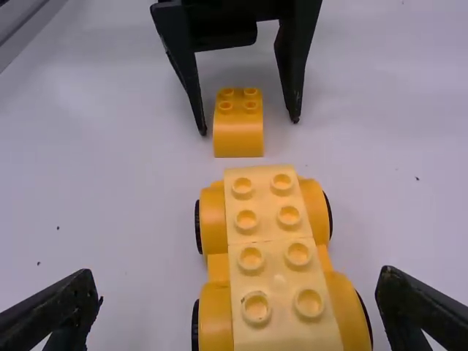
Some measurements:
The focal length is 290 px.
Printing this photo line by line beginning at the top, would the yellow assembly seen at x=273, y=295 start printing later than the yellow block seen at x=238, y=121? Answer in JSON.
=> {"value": "yes"}
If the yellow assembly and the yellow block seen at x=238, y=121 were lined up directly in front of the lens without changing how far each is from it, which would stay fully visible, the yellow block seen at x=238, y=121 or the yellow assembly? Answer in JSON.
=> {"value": "the yellow assembly"}
